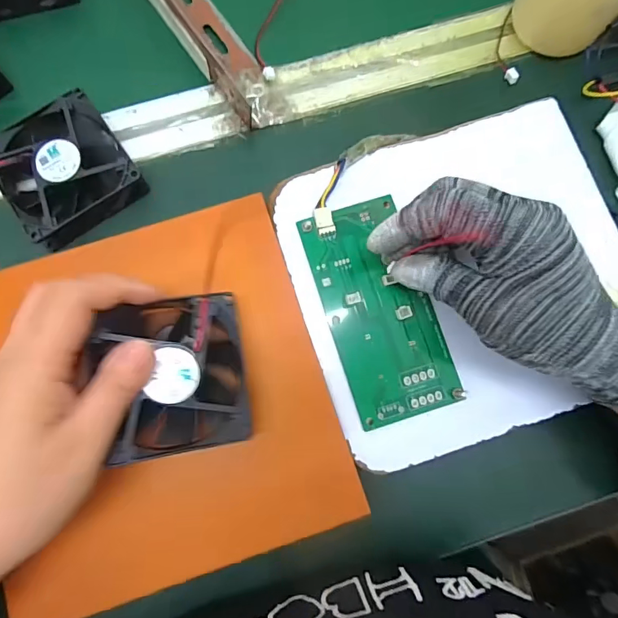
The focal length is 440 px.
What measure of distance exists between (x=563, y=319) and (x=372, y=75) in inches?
8.54

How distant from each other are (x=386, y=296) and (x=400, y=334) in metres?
0.03

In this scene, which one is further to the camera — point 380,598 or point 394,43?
point 394,43

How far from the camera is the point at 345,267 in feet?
0.92

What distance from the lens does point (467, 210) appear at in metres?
0.21

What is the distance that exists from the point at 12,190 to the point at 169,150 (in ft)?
0.35

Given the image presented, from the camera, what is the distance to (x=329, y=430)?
0.27 m

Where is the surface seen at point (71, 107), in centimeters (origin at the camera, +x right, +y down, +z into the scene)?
(-15.8, -13.4, 27.1)

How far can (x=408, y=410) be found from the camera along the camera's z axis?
27.5 centimetres

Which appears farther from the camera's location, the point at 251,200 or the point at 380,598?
the point at 251,200

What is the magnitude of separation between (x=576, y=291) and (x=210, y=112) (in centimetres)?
25.3

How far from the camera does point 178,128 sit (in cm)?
30.0

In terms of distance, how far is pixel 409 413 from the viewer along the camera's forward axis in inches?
10.83

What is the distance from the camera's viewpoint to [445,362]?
0.28 metres

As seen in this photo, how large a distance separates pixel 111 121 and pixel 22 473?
23.2 cm

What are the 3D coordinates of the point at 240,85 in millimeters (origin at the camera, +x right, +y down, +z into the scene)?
(-50, -163, 306)

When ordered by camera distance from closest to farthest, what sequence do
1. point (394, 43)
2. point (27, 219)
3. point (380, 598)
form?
point (380, 598), point (27, 219), point (394, 43)

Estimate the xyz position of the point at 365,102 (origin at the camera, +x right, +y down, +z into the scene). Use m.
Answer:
(0.041, -0.153, 0.319)

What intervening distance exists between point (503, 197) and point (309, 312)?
124 millimetres

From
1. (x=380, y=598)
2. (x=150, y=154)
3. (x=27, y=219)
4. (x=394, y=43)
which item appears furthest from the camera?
(x=394, y=43)

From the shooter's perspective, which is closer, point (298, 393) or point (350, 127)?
point (298, 393)

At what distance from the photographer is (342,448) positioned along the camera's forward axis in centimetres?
26.6

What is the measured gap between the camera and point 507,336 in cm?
22.6
